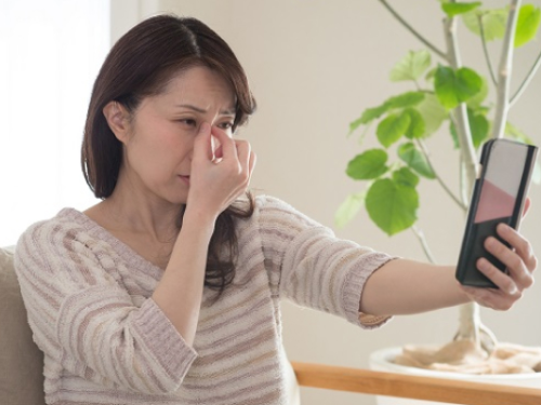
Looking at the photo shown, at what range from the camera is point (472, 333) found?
2.46m

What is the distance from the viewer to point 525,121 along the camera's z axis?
3335 millimetres

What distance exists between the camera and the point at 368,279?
4.52ft

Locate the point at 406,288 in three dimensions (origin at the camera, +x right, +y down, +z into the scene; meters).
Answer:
(0.20, 0.13, 1.31)

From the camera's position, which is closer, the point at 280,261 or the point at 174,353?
the point at 174,353

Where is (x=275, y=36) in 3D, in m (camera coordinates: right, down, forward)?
(0.02, -0.67, 3.59)

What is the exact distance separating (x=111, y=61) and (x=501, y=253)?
711 millimetres

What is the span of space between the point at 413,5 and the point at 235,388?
90.4 inches

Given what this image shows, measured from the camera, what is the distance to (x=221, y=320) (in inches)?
58.9

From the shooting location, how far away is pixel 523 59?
333 cm

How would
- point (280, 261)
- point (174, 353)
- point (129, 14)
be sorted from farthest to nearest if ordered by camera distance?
point (129, 14)
point (280, 261)
point (174, 353)

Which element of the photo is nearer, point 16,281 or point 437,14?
point 16,281

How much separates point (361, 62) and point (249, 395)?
2227mm

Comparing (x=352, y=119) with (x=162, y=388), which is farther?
(x=352, y=119)

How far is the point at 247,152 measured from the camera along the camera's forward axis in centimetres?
139

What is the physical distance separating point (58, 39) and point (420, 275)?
1.63 meters

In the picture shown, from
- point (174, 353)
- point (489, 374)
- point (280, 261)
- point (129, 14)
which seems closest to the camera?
point (174, 353)

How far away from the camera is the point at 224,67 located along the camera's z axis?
56.5 inches

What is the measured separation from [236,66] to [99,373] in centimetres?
54

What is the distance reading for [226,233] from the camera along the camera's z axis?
1544 mm

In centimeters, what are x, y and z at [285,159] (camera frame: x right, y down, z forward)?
(6, -17, 360)

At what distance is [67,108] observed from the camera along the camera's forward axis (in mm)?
2623

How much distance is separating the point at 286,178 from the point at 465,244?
2519mm
